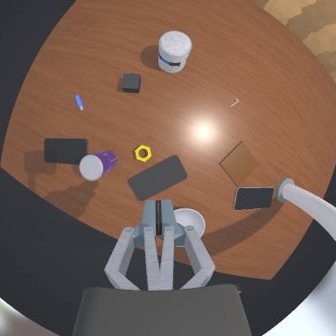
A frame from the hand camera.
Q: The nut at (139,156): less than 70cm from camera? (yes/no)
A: Yes
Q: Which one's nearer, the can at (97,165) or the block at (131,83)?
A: The can
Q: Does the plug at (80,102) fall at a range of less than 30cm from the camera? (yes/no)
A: No
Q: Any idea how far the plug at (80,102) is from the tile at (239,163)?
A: 48.8cm
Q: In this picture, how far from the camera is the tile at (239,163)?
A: 45.4cm
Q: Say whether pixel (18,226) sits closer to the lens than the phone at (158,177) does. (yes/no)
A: No
